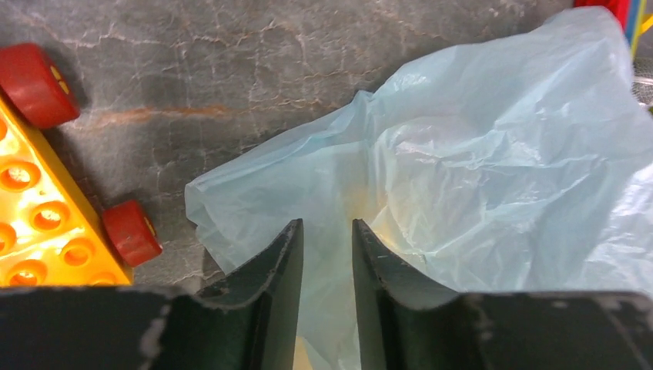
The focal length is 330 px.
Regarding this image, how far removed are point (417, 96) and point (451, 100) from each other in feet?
0.08

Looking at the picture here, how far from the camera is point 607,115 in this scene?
22.0 cm

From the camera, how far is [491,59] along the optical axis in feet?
0.69

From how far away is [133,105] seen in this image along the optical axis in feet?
0.46

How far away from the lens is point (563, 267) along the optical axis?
0.705ft

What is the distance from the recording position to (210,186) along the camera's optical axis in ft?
0.54

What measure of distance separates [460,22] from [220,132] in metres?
0.17

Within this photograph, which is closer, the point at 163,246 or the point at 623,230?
the point at 163,246

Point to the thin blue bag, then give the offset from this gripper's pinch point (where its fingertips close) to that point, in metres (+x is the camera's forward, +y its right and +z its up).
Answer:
[477, 155], offset (0.064, 0.095, 0.038)

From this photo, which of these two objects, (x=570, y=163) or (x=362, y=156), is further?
(x=570, y=163)

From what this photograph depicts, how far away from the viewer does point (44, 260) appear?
115 mm

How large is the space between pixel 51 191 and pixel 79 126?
0.113 feet

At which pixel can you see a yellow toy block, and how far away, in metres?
[31, 230], 0.111 metres

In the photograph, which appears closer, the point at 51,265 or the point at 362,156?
the point at 51,265

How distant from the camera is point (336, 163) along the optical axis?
188 millimetres

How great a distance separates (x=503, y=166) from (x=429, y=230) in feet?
0.21

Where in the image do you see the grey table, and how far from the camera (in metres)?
[230, 78], 0.158 metres

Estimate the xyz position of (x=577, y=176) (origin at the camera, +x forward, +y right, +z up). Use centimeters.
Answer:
(22.0, 16.3, 0.7)

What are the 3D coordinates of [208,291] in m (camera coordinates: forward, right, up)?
(0.074, -0.027, -0.023)

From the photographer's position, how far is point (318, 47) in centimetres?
17.6
